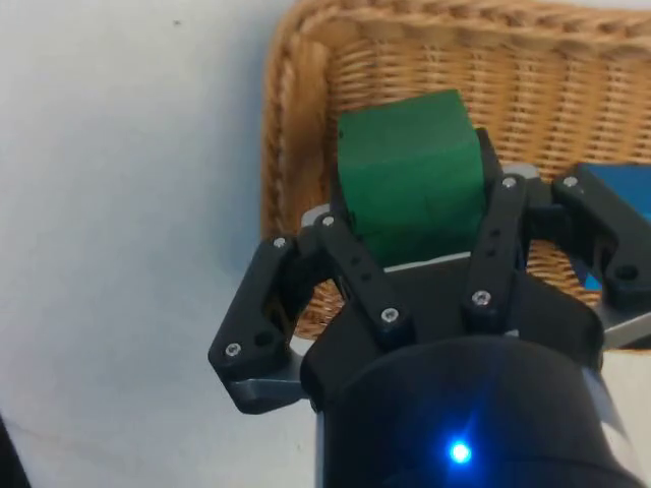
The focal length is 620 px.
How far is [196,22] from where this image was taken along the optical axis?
0.317 m

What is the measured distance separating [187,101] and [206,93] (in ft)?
0.040

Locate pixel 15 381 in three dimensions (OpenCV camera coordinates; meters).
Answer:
(-0.235, 0.095, 0.470)

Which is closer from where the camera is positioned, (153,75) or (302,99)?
(302,99)

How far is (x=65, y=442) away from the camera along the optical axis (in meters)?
0.511

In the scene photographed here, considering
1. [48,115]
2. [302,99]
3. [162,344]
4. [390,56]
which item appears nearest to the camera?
[302,99]

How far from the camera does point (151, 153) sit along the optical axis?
36.0 cm

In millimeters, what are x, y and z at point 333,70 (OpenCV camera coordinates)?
(3, -95, 319)

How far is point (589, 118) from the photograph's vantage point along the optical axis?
0.335 m

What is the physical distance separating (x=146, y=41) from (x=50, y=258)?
0.537ft

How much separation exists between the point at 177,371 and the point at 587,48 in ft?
1.128

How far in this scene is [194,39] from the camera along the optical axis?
322 millimetres

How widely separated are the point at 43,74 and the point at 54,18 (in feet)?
0.105

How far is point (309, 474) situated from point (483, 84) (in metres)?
0.364

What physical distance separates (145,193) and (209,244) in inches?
1.98

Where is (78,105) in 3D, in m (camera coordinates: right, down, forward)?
(-0.137, -0.082, 0.343)

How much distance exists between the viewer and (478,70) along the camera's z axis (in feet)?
1.052

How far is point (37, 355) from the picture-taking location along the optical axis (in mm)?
453

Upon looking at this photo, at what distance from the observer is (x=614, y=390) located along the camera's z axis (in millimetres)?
473

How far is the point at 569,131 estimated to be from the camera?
339 millimetres

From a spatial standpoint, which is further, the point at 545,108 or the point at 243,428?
the point at 243,428

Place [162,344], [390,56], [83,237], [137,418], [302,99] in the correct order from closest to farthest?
[302,99]
[390,56]
[83,237]
[162,344]
[137,418]

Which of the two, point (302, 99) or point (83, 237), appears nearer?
point (302, 99)
